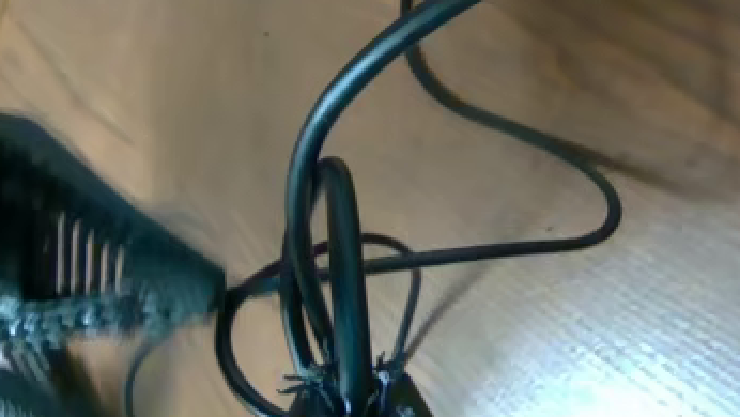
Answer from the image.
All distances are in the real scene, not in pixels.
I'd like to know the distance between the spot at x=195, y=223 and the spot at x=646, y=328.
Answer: The segment joining the spot at x=195, y=223 and the spot at x=646, y=328 has a length of 31.6 centimeters.
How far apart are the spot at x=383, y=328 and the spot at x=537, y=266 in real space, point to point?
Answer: The actual distance between the spot at x=383, y=328 and the spot at x=537, y=266 is close to 9.2 centimeters.
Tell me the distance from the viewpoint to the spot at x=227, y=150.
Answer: The estimated depth of the spot at x=227, y=150 from the camera is 46.2 centimeters.
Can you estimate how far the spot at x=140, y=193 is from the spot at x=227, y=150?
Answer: The distance from the spot at x=227, y=150 to the spot at x=140, y=193 is 12.0 centimeters.
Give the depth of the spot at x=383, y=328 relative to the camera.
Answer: The spot at x=383, y=328 sits 35.3 centimeters from the camera.
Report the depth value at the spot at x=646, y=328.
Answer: Measured from the camera, the spot at x=646, y=328 is 26.3 centimeters away.
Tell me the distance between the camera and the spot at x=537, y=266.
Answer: From the lens, the spot at x=537, y=266 is about 29.6 centimeters away.
